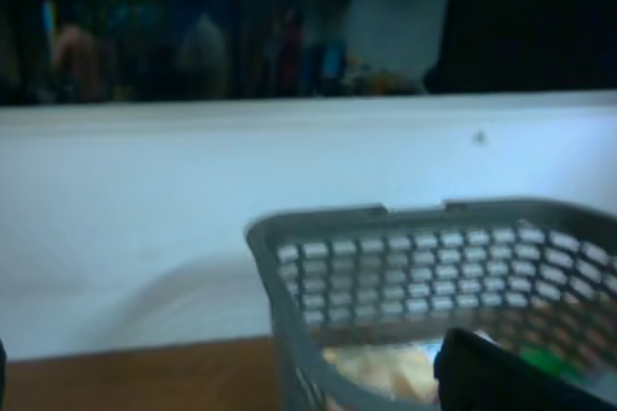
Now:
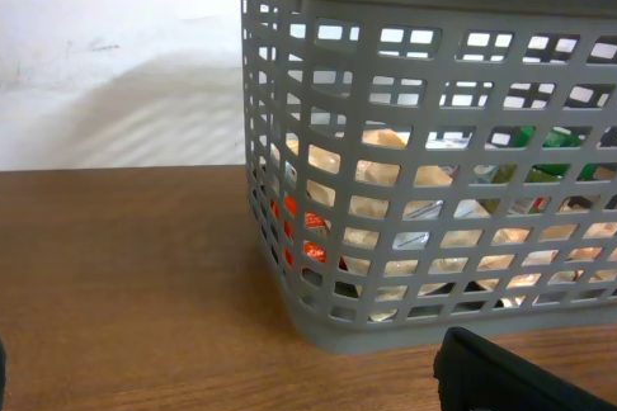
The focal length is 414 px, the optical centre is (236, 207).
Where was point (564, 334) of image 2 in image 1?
out of view
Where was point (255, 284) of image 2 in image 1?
out of view
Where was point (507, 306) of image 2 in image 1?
out of view
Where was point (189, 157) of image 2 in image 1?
[223, 331]
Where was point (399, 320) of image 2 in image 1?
out of view
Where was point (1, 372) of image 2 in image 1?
on the gripper
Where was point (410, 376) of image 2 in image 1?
out of view
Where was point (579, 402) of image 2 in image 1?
on the gripper
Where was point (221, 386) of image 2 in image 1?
out of view
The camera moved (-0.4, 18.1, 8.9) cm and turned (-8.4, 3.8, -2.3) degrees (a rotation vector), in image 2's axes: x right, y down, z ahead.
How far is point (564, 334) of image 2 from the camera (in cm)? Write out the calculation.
Match in image 1: out of view, so can't triangulate
Estimated depth ≈ 36.1 cm
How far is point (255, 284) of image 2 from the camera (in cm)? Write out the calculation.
Match in image 1: out of view, so can't triangulate
Estimated depth ≈ 39.5 cm
